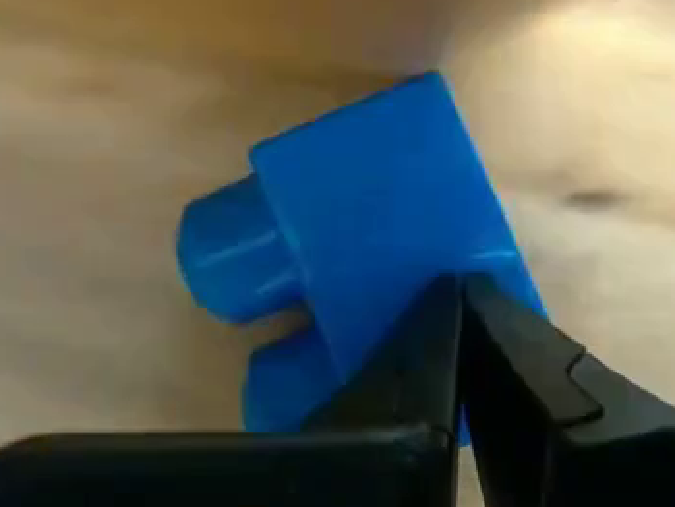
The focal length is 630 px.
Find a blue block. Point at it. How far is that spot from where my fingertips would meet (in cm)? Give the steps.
Where the fingertips would meet: at (465, 300), depth ~ 10.9 cm
Blue block: at (364, 213), depth ~ 10.9 cm
Forward = object depth - fingertip depth = 10.9 - 10.9 = 0.0 cm
Right of the fingertips ~ -1.7 cm
Down from the fingertips ~ -1.5 cm
Straight-line distance = sqrt(forward**2 + right**2 + down**2) = sqrt(0.0**2 + (-1.7)**2 + (-1.5)**2) = 2.3 cm
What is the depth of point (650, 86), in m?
0.15
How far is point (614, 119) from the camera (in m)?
0.14
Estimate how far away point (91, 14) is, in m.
0.14
